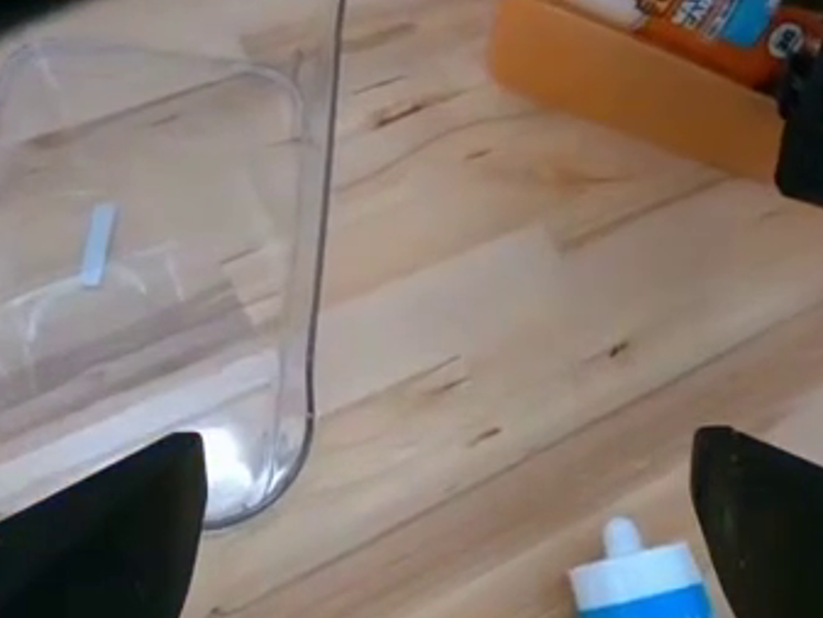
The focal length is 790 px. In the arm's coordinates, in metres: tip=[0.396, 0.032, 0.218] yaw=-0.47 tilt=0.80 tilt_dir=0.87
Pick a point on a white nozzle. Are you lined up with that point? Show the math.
White nozzle: pixel (619, 536)
Spot straight below the gripper: (287, 612)
Offset right in the picture ≈ 0.124 m
Offset up in the picture ≈ 0.027 m
Picture right, in the arm's axes = (cos(yaw), sin(yaw)) = (cos(-0.47), sin(-0.47)) = (0.892, -0.453)
Picture up, in the arm's axes = (-sin(yaw), cos(yaw)) = (0.453, 0.892)
Move = offset right · picture right + offset up · picture up = 0.124 · (0.892, -0.453) + 0.027 · (0.453, 0.892) = (0.123, -0.032) m
Target = tip + move = (0.396, 0.032) + (0.123, -0.032) = (0.519, 0.000) m
Length of the move = √(0.123² + (-0.032)²) = 0.127 m
Lined up (within 0.02 m)? 0.127 ≥ 0.02, so no
